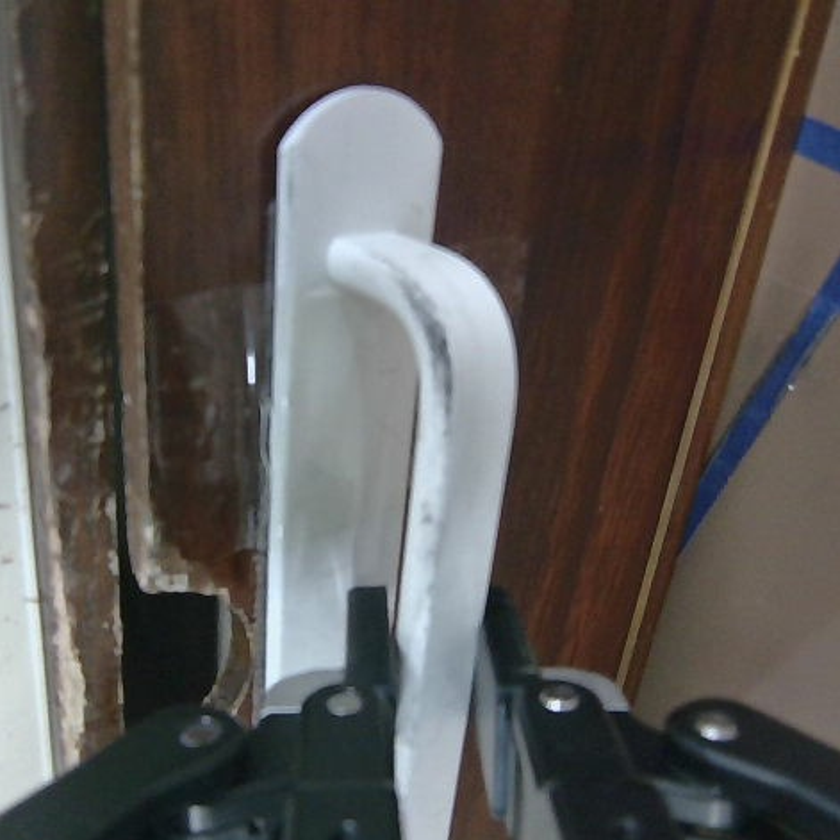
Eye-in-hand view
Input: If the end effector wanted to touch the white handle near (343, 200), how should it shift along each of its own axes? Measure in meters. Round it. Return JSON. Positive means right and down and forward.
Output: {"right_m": -0.02, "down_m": -0.08, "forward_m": -0.01}
